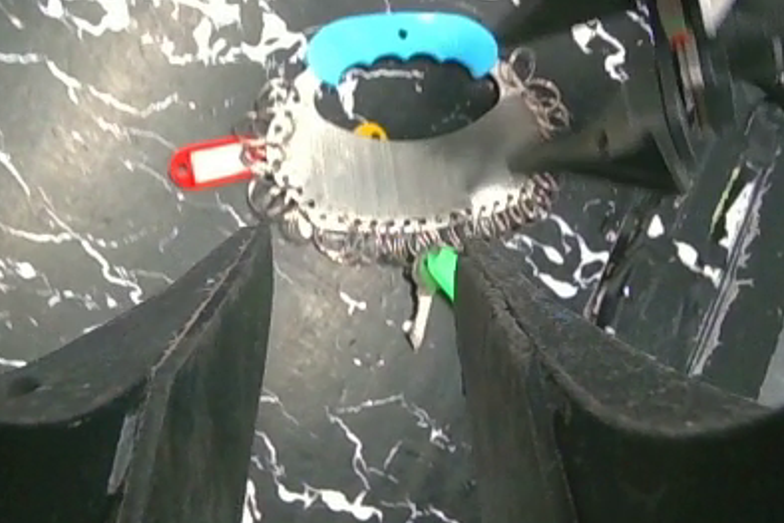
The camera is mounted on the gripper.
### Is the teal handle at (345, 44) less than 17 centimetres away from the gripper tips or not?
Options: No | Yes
No

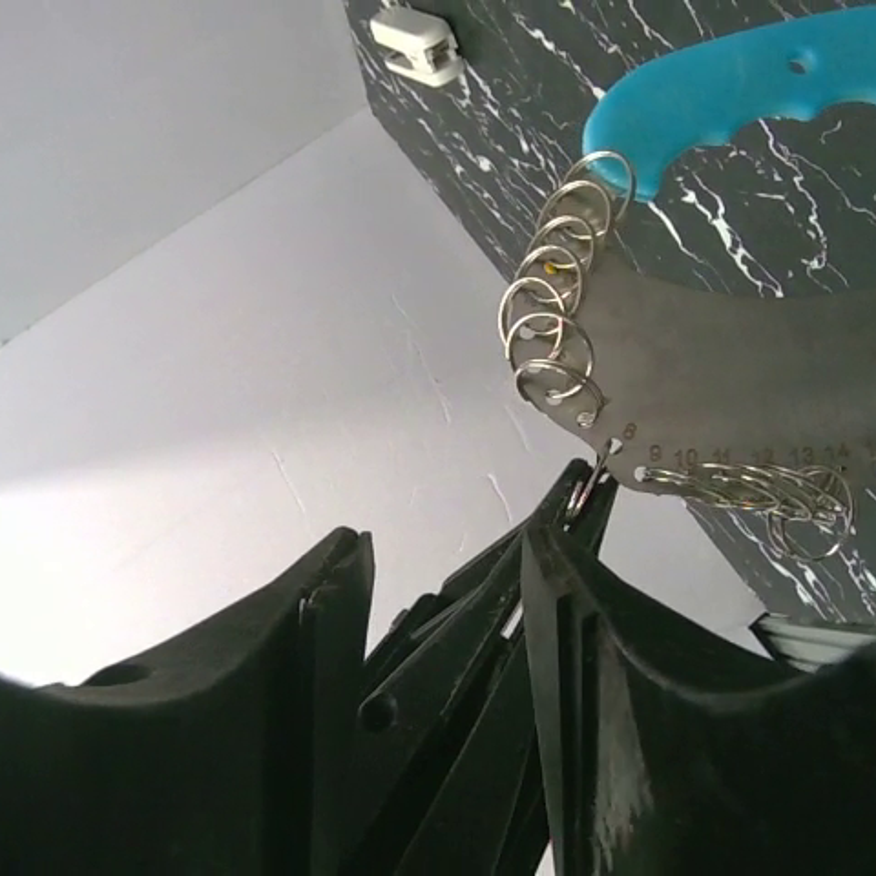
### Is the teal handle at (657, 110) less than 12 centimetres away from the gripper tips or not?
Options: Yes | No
Yes

